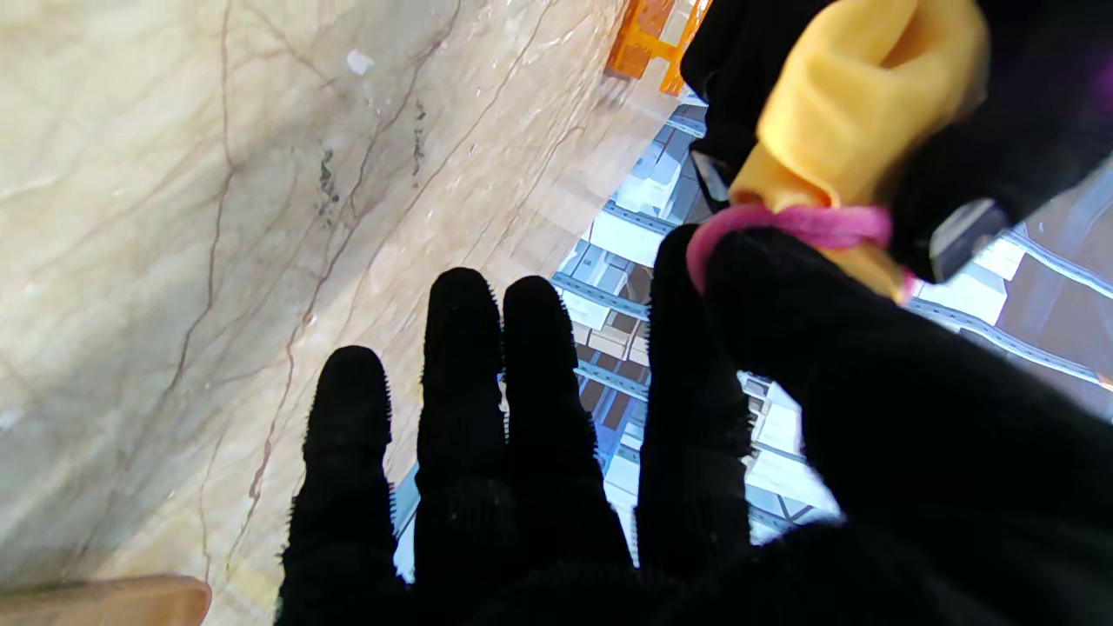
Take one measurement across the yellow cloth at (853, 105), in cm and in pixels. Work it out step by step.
Actual size ≈ 3.7 cm
Endpoints: (765, 105), (972, 105)
Size in pixels = 972 - 765 = 207 px
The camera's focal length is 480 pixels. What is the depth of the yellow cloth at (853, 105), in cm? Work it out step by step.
Distance from the camera = focal length × actual size / size in pixels = 480 × 3.7 / 207 = 8.6 cm
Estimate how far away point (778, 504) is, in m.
0.454
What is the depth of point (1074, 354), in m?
0.559
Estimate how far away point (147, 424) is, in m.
0.164
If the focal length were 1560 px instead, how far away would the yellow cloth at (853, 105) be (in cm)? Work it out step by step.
Distance from the camera = focal length × actual size / size in pixels = 1560 × 3.7 / 207 = 27.9 cm
